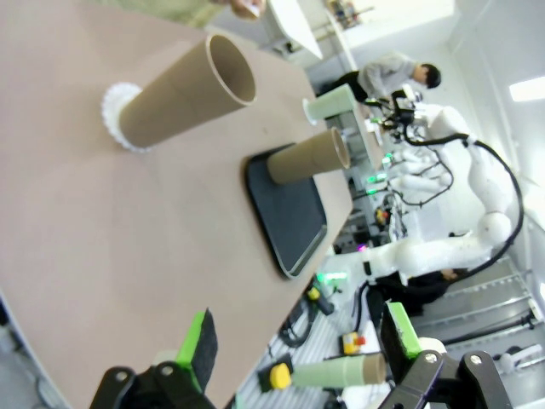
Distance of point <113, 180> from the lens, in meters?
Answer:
0.322 meters
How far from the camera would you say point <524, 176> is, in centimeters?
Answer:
304.3 centimeters
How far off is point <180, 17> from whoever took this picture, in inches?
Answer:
26.3 inches
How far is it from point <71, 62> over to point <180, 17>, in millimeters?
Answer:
493 millimeters
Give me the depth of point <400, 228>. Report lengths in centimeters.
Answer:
275.0 centimeters
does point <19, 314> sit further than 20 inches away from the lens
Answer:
nope
